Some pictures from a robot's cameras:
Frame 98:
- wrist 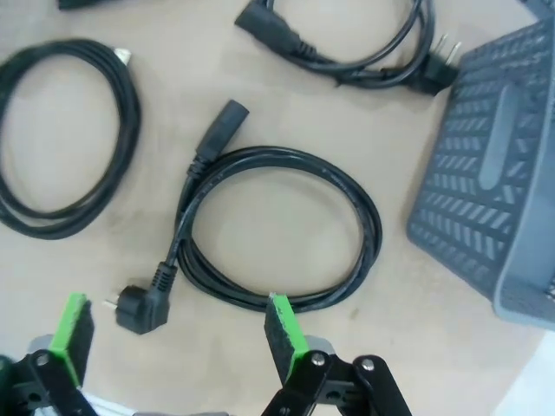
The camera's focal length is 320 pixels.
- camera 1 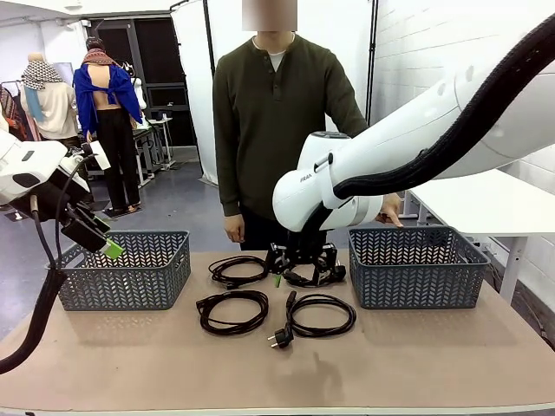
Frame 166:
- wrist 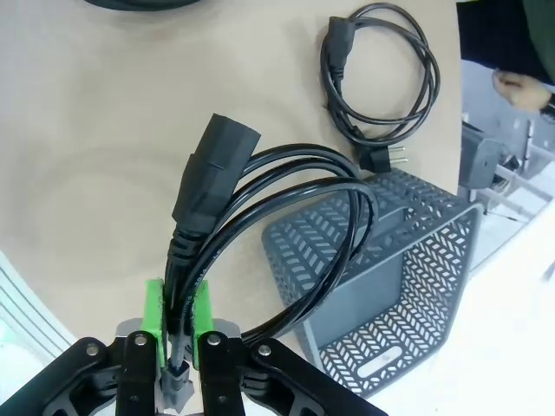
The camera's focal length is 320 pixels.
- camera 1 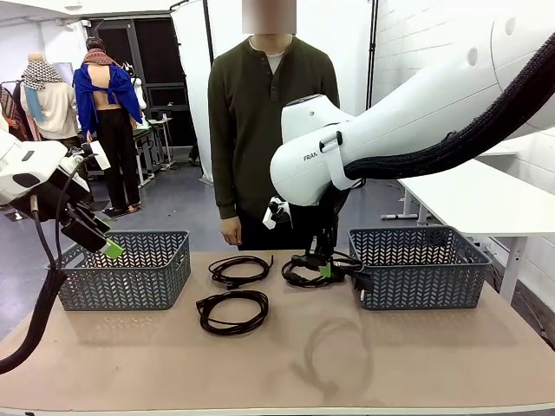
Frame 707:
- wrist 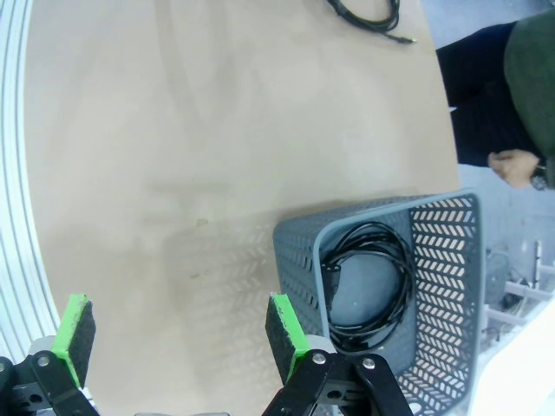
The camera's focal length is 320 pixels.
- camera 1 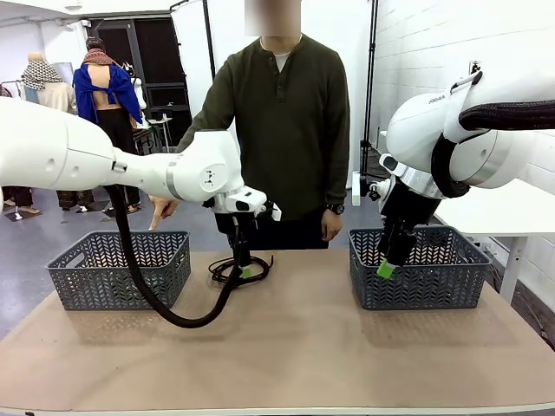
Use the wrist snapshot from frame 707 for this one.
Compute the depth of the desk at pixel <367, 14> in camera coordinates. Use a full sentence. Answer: The camera is separated from the desk at pixel <367, 14> by 327mm.
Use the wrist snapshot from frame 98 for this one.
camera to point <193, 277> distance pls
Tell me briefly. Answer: The camera is separated from point <193, 277> by 212mm.
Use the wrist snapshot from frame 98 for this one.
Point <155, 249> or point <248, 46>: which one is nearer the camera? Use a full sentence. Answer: In the depth comparison of point <155, 249> and point <248, 46>, the closer one is point <248, 46>.
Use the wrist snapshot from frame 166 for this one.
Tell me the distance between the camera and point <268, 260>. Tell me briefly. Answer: The depth at point <268, 260> is 319mm.
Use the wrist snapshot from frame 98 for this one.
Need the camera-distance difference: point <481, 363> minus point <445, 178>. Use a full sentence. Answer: From the camera, point <481, 363> is more distant than point <445, 178> by 50mm.
